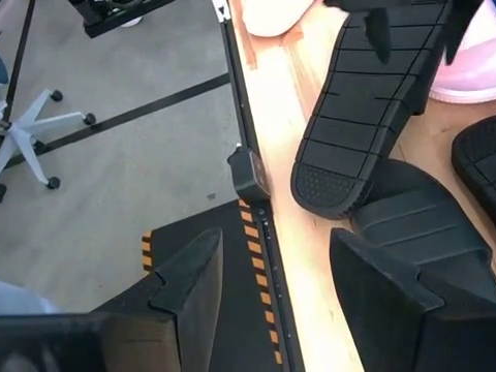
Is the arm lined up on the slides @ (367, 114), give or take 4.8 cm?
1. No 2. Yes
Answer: 1.
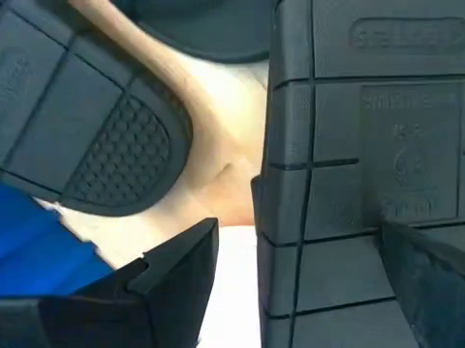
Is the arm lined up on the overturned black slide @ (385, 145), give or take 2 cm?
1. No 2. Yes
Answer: 1.
